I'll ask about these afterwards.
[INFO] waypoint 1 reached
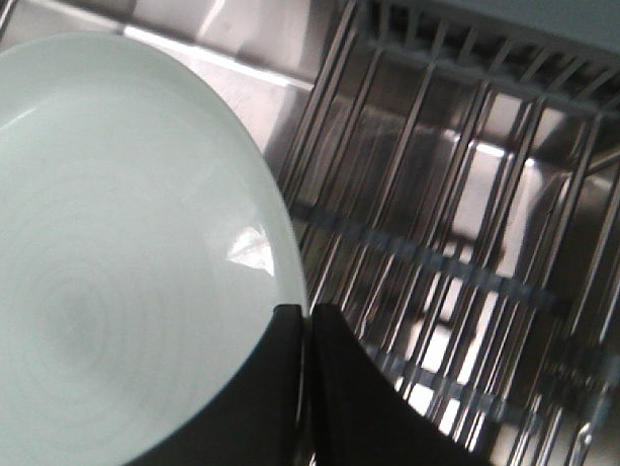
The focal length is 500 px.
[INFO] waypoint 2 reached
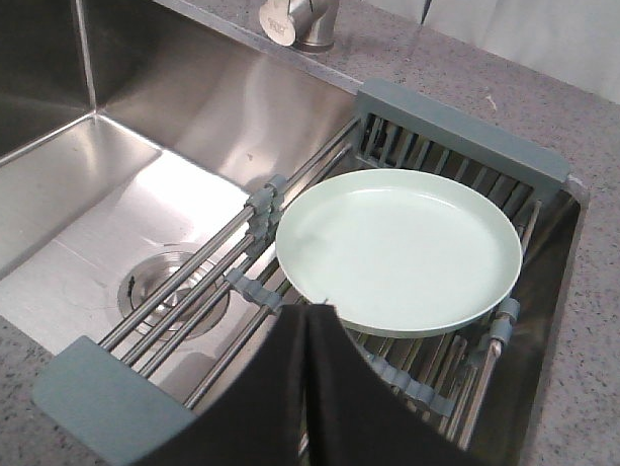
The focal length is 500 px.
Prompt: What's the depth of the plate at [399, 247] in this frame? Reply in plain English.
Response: Looking through the camera, the plate at [399, 247] is about 38.4 cm away.

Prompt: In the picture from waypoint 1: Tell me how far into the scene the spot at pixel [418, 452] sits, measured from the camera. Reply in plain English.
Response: The range from the camera to the spot at pixel [418, 452] is 6.4 cm.

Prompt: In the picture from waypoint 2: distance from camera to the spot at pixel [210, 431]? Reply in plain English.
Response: The photo places the spot at pixel [210, 431] at a depth of 6.8 cm.

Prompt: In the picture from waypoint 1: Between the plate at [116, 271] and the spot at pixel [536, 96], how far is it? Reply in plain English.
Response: The distance of the spot at pixel [536, 96] from the plate at [116, 271] is about 24.2 cm.

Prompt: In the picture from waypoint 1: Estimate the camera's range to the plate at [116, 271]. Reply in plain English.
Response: The estimated depth of the plate at [116, 271] from the camera is 16.8 cm.

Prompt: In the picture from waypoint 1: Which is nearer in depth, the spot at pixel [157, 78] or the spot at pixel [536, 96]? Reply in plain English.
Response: Of the spot at pixel [157, 78] and the spot at pixel [536, 96], the one in front from the camera's view is the spot at pixel [157, 78].

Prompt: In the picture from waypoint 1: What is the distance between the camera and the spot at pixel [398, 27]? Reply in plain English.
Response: By my estimate, the spot at pixel [398, 27] is 28.2 cm from the camera.

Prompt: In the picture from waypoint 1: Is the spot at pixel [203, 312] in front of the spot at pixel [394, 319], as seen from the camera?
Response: Yes

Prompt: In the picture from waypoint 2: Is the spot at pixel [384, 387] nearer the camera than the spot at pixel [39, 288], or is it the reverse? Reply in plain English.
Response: Of the spot at pixel [384, 387] and the spot at pixel [39, 288], the shallower in depth is the spot at pixel [384, 387].

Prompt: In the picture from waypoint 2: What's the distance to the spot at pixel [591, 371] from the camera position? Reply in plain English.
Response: Along the camera's viewing axis, the spot at pixel [591, 371] is 26.5 cm out.

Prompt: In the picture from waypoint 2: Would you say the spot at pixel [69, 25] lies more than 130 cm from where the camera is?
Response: No

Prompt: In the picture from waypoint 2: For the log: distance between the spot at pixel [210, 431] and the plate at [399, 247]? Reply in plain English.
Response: As the crow flies, the spot at pixel [210, 431] to the plate at [399, 247] is 32.7 cm.

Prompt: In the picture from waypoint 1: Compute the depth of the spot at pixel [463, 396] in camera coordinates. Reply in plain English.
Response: The spot at pixel [463, 396] sits 27.6 cm from the camera.

